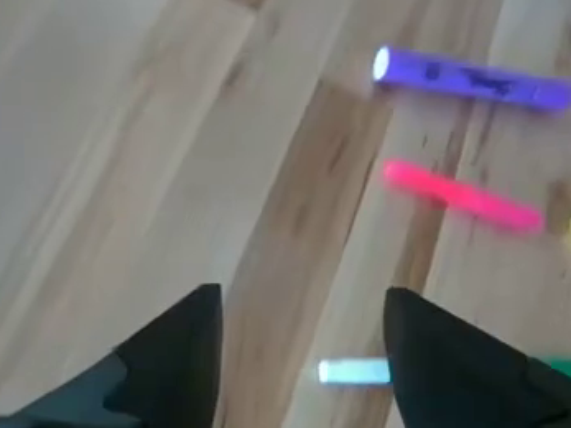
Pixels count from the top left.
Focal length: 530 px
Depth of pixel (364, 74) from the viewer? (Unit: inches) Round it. approx. 12 inches
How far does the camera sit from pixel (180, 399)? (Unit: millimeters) approx. 68 millimeters
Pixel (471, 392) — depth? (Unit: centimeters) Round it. approx. 7 centimeters
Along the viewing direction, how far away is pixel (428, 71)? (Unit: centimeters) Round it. approx. 30 centimeters
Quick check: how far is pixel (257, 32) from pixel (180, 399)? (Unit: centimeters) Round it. approx. 25 centimeters
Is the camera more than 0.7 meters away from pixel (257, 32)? no
